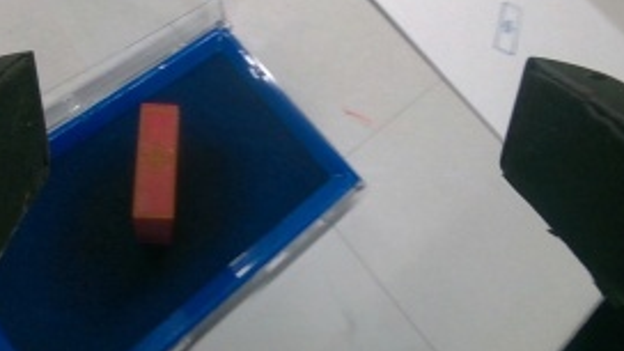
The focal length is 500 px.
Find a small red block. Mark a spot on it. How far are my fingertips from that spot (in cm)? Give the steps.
Where the fingertips would meet: pixel (262, 100), depth ~ 10.8 cm
Small red block: pixel (147, 225), depth ~ 14.7 cm
Ahead = object depth - fingertip depth = 14.7 - 10.8 = 3.9 cm
Right of the fingertips ~ -3.2 cm
Down from the fingertips ~ 3.5 cm
Distance = sqrt(ahead**2 + right**2 + down**2) = sqrt(3.9**2 + (-3.2)**2 + 3.5**2) = 6.1 cm
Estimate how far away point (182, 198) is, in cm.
17.4
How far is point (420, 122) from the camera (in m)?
0.22
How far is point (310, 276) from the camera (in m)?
0.18
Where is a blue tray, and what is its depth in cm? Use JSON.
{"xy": [90, 301], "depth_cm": 15.7}
